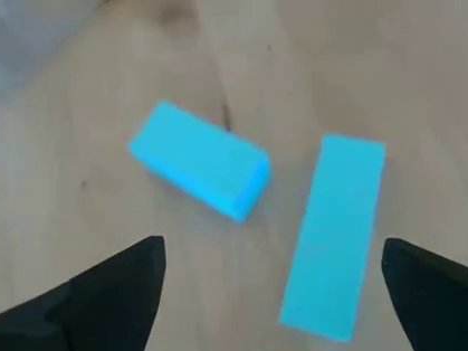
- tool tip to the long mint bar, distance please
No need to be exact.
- 7 cm
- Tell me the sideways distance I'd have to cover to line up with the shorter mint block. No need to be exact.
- Left: 3 cm
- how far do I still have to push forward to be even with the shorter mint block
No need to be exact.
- 8 cm
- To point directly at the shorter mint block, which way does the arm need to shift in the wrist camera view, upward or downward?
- Up
